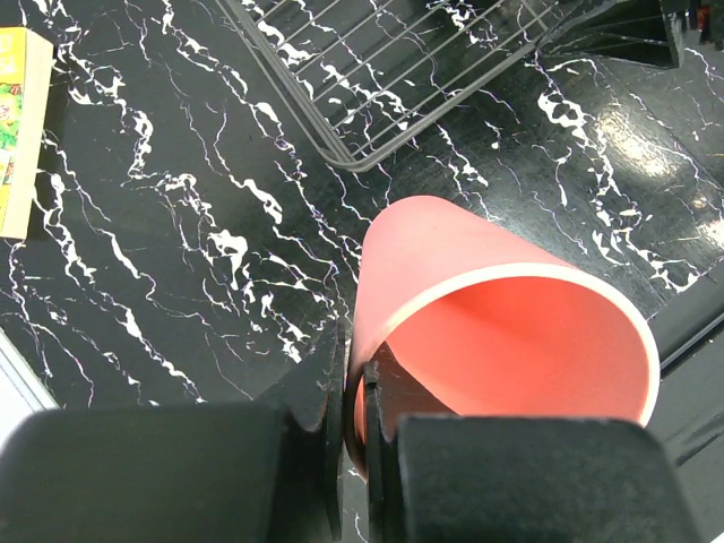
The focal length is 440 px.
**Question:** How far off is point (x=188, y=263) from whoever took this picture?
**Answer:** about 41.5 cm

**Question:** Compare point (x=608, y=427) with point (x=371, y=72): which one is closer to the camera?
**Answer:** point (x=608, y=427)

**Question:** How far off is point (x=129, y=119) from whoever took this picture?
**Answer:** about 42.6 cm

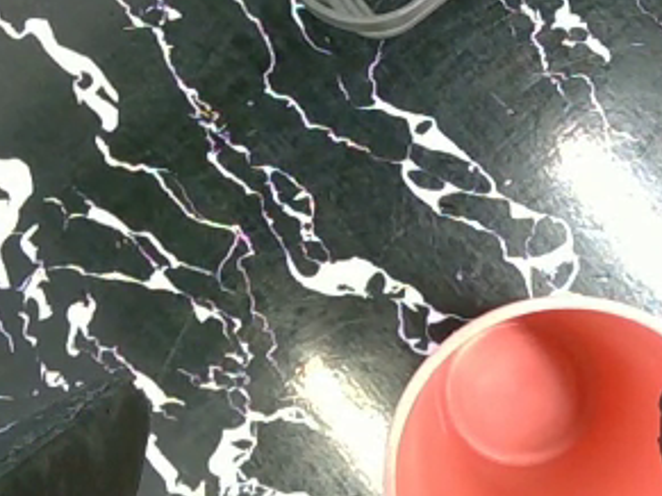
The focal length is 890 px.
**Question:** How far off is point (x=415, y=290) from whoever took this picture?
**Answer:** about 33.3 cm

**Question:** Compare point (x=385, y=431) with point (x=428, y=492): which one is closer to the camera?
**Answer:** point (x=428, y=492)

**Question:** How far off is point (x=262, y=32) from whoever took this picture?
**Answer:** about 34.0 cm

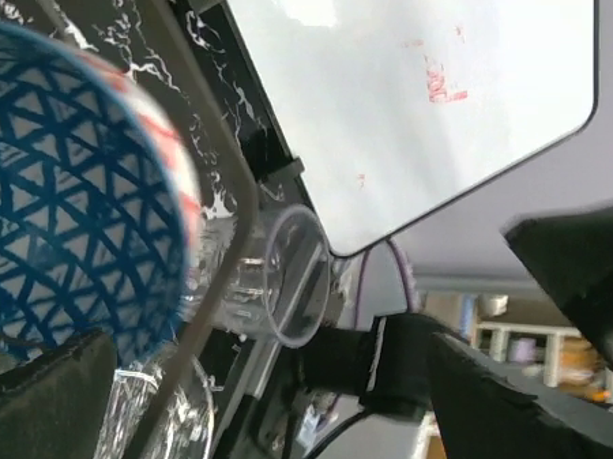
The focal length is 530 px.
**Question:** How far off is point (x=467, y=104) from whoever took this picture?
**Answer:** about 47.7 cm

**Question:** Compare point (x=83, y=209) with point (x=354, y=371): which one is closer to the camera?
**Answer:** point (x=83, y=209)

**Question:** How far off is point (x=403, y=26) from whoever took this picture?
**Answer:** about 42.2 cm

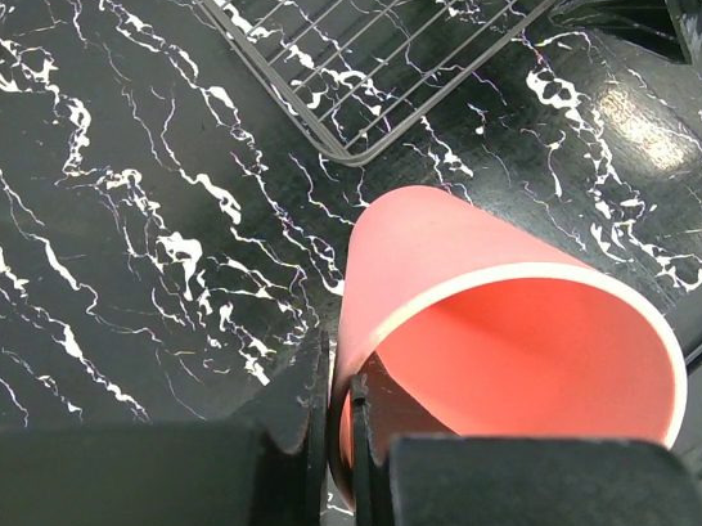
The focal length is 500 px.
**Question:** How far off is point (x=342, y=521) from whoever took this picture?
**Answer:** about 38.5 cm

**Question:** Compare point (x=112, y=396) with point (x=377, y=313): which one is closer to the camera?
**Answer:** point (x=377, y=313)

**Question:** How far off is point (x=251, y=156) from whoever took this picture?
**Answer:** about 40.7 cm

